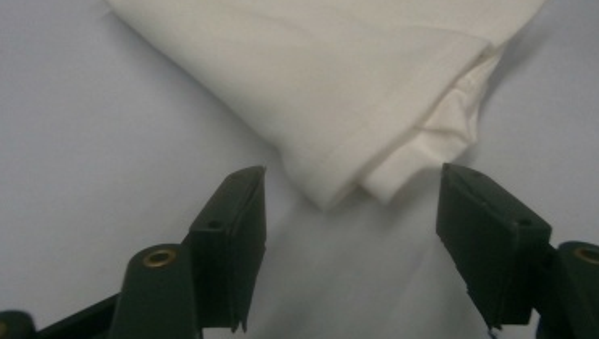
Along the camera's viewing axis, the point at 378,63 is 11.8 centimetres out.
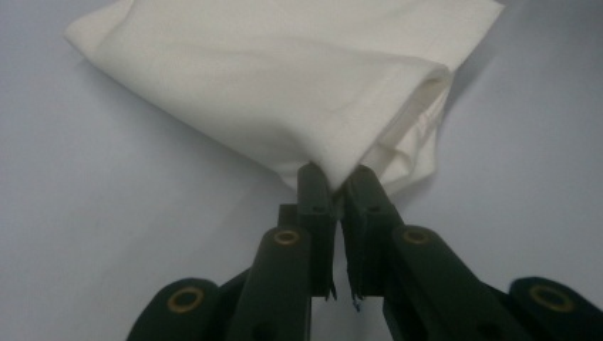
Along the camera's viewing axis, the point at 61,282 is 11.9 centimetres out.
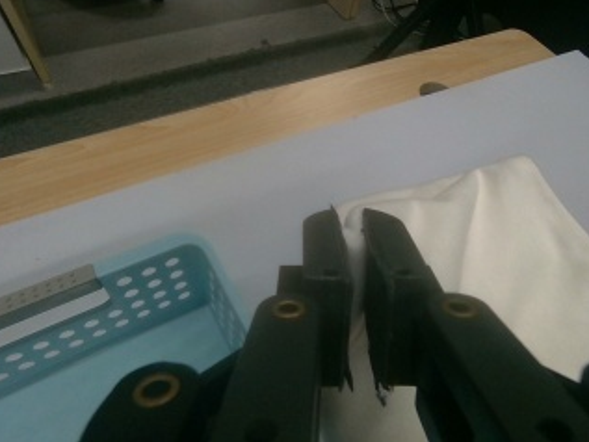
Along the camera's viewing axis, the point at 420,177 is 40.9 centimetres out.
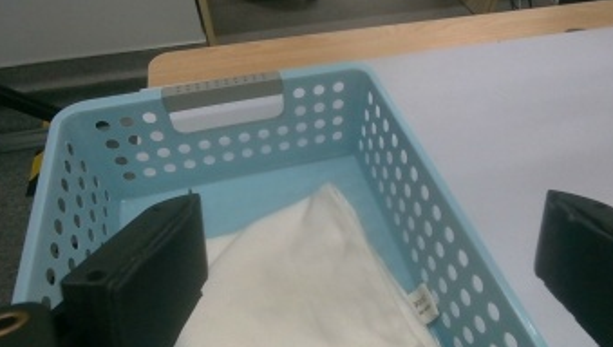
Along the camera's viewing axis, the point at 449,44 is 49.0 centimetres out.
